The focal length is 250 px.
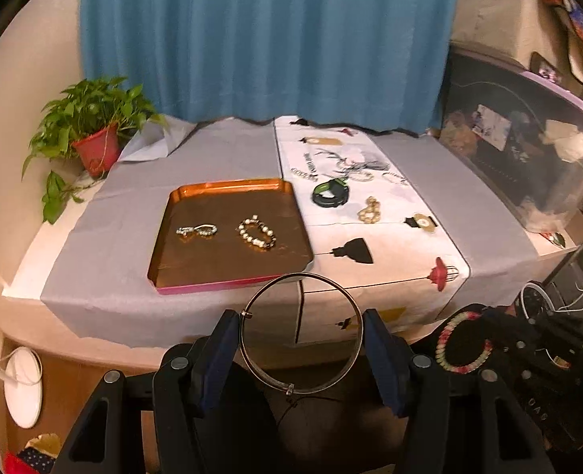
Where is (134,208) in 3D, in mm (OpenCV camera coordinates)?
(-342, -67, 457)

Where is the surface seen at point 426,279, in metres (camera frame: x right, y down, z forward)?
(0.223, 0.068, 0.360)

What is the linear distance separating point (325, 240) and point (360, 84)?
60.6cm

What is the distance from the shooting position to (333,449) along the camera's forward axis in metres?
0.52

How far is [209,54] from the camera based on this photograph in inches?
23.05

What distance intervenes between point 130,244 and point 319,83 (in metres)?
0.69

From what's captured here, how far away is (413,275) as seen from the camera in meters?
0.36

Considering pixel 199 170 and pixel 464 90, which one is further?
pixel 464 90

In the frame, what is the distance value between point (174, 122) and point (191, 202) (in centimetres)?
34.8

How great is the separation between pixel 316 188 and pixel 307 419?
0.67 m

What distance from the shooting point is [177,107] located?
0.69 m

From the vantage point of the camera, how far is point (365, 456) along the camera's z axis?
0.49 m

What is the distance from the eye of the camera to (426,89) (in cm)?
68.5

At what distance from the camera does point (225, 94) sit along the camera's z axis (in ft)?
2.38

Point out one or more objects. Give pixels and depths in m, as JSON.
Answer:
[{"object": "orange tray", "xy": [174, 234], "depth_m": 0.402}, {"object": "table", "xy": [230, 154], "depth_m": 0.625}]

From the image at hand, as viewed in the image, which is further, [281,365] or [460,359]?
[281,365]

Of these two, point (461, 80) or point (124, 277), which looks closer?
point (124, 277)

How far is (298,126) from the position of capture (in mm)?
800
